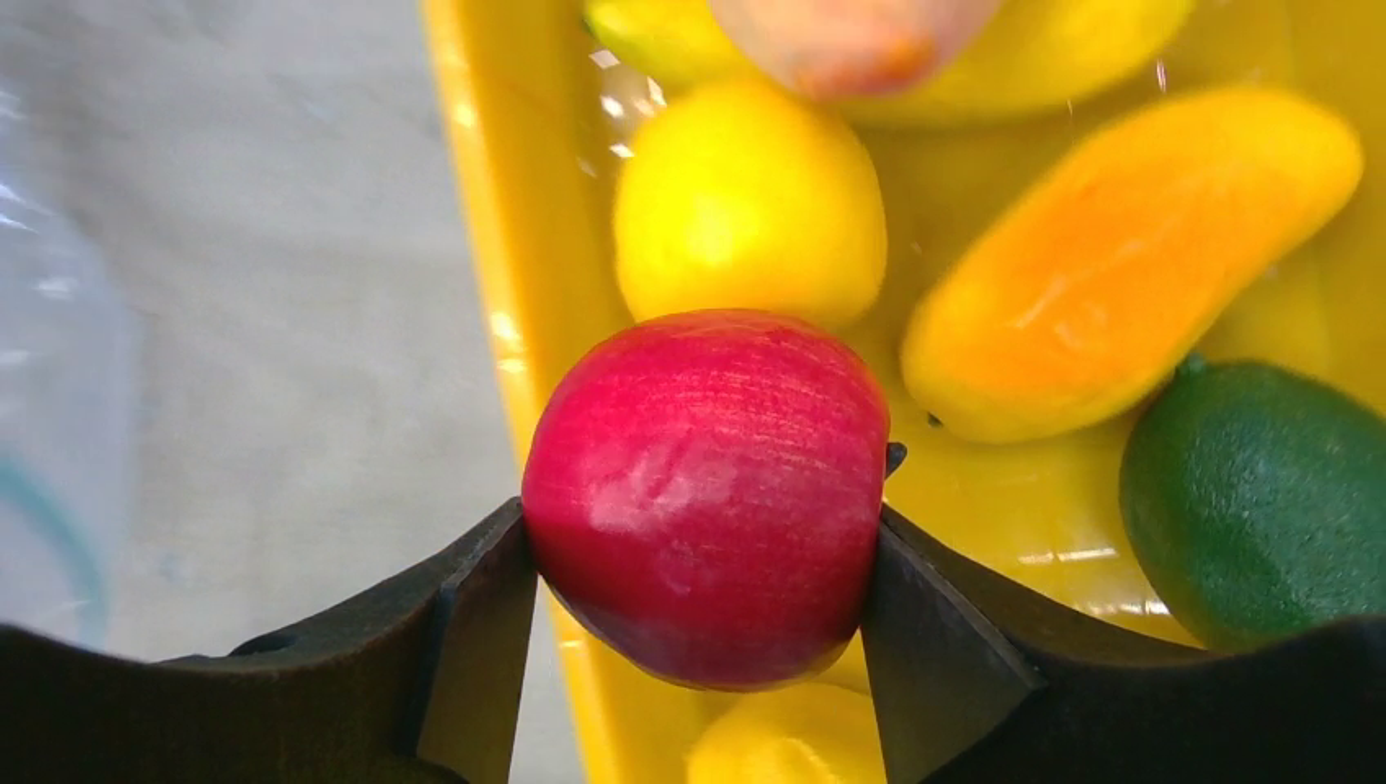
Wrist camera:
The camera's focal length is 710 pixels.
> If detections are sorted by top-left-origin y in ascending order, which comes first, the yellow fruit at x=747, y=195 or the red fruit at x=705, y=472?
the yellow fruit
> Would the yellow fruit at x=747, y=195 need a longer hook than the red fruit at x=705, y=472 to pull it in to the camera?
yes
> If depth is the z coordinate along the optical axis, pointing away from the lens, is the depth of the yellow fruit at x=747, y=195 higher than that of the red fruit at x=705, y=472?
yes
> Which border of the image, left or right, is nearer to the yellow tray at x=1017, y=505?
right
